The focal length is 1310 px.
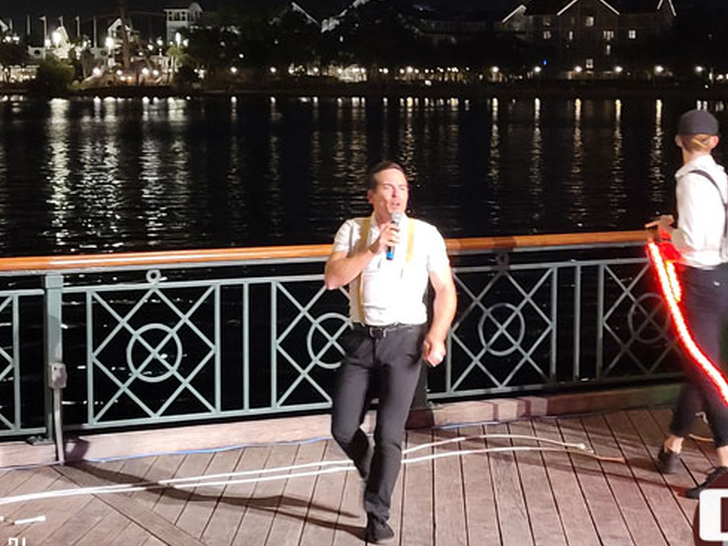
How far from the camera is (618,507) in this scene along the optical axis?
6688mm

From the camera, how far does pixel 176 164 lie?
53991mm

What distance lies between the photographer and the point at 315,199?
4096 centimetres

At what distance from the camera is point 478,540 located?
6.24m

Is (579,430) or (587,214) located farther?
(587,214)

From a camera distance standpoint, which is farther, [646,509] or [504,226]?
[504,226]

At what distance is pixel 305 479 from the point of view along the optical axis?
716cm

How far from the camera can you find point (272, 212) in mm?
37573

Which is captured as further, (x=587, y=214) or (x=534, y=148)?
(x=534, y=148)

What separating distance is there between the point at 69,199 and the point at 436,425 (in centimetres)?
3381

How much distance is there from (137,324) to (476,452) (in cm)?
1402

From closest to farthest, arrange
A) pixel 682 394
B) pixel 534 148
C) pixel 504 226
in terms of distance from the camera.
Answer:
1. pixel 682 394
2. pixel 504 226
3. pixel 534 148

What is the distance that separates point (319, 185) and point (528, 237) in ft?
121

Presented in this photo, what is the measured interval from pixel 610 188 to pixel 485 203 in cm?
666

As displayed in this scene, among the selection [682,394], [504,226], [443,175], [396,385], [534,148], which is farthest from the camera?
[534,148]

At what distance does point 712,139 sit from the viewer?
6.68 meters

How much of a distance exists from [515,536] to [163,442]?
234 centimetres

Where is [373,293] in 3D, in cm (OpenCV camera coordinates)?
(4, 9, 599)

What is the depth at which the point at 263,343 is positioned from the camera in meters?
20.2

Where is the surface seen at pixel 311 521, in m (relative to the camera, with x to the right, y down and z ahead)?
(-0.26, 1.23, 6.51)

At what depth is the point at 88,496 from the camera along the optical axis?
22.5 feet

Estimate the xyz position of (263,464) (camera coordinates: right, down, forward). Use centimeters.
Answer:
(-57, 109, 741)

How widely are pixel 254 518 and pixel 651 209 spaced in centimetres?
3436
